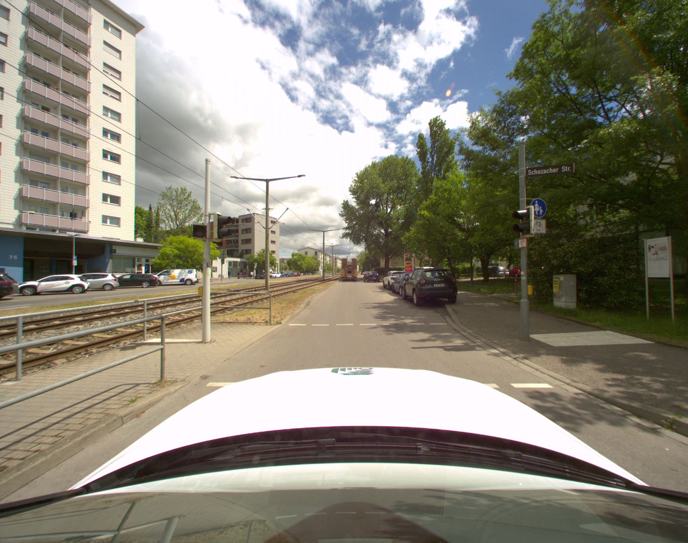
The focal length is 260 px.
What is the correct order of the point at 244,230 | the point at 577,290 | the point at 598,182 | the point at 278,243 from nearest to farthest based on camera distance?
the point at 598,182
the point at 577,290
the point at 244,230
the point at 278,243

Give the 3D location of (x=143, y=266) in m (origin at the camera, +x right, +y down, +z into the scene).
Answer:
(-27.08, -0.46, 33.94)

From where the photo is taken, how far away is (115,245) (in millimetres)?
30674

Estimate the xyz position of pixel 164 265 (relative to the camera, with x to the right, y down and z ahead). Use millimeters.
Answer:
(-21906, -529, 30566)

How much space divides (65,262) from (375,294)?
39.8 metres

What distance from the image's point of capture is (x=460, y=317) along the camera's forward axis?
26.6 ft

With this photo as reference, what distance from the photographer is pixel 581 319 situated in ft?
21.9

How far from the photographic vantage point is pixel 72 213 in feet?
106

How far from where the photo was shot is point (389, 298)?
14553 mm

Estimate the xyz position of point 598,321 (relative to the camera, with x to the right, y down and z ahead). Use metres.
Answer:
(6.20, 1.26, 6.39)

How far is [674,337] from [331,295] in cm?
1401

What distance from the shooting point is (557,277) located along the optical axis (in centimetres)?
829

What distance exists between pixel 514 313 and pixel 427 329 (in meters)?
3.45

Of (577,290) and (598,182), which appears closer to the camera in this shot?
(598,182)

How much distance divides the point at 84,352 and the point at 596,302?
1392cm

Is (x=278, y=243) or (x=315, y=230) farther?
(x=278, y=243)

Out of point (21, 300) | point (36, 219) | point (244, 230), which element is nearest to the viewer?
point (21, 300)

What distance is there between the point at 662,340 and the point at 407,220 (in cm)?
4126

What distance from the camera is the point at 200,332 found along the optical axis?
6.52 m

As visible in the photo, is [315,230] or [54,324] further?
[315,230]

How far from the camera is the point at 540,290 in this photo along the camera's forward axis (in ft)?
28.9

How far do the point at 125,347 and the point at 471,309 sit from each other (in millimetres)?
9964

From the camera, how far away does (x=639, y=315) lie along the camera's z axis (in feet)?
21.1
